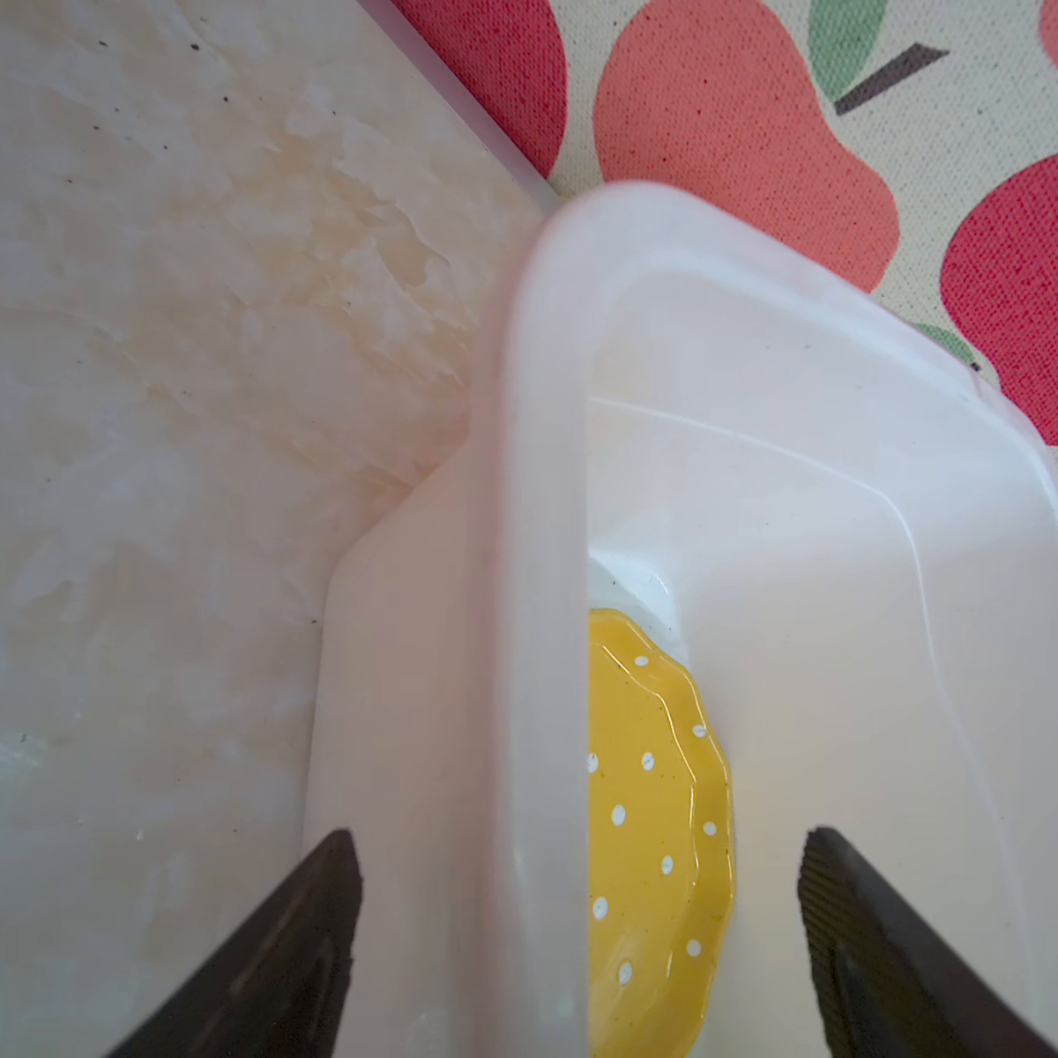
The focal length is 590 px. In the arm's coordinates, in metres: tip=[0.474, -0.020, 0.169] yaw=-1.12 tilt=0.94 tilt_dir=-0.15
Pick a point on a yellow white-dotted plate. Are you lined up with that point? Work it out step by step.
Yellow white-dotted plate: pixel (659, 765)
Going straight down, the gripper lands at: (335, 768)
Gap right in the picture ≈ 0.150 m
Gap up in the picture ≈ -0.009 m
Picture right, in the arm's axes = (cos(yaw), sin(yaw)) = (cos(-1.12), sin(-1.12)) = (0.436, -0.900)
Picture up, in the arm's axes = (-sin(yaw), cos(yaw)) = (0.900, 0.436)
Move = gap right × picture right + gap up × picture up = 0.150 × (0.436, -0.900) + (-0.009) × (0.900, 0.436) = (0.057, -0.139) m
Goal = tip + move = (0.474, -0.020) + (0.057, -0.139) = (0.531, -0.159) m
Length of the move = √(0.057² + (-0.139)²) = 0.150 m
Lined up (within 0.02 m)? 0.150 ≥ 0.02, so no
